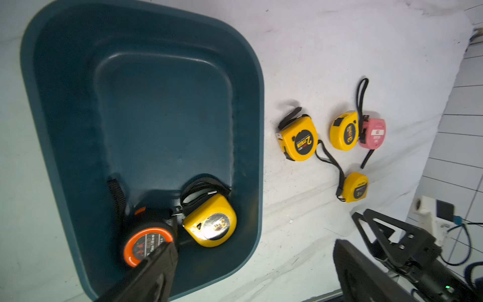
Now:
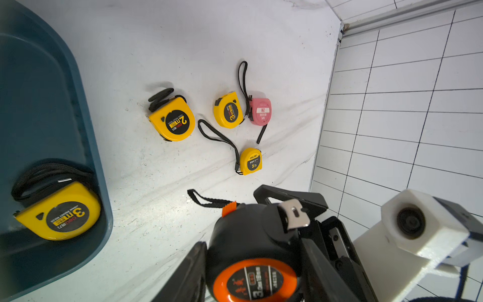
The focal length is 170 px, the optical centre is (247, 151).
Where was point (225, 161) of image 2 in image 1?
[329, 184]
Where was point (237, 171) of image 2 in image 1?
[338, 197]
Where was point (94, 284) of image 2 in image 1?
[210, 287]
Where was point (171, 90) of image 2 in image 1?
[300, 109]
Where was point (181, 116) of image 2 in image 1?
[308, 136]
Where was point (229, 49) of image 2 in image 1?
[353, 66]
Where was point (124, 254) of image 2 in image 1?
hidden
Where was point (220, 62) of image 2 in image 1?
[343, 79]
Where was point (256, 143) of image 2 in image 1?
[361, 167]
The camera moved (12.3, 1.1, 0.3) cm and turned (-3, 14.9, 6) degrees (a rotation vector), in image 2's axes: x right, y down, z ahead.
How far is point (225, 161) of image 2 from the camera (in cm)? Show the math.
In image 1: (329, 184)
Lens distortion: small
With the camera's turn undone = (329, 184) rotated by (3, -14.9, -6) degrees = (281, 167)
Disparity in x = 281 - 225 = 56 px
Pixels from centre = 281 - 247 = 34 px
Depth = (focal length * move right - pixels from centre * move ahead) / disparity = (170 * 12.3 - 34 * 0.3) / 56 = (2091 - 10.2) / 56 = 2080.8 / 56 = 37.2 cm
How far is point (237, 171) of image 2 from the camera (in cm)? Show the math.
In image 1: (338, 197)
Lens distortion: small
With the camera's turn undone = (338, 197) rotated by (3, -14.9, -6) degrees = (290, 177)
Disparity in x = 290 - 237 = 53 px
Pixels from centre = 290 - 247 = 43 px
Depth = (focal length * move right - pixels from centre * move ahead) / disparity = (170 * 12.3 - 43 * 0.3) / 53 = (2091 - 12.9) / 53 = 2078.1 / 53 = 39.2 cm
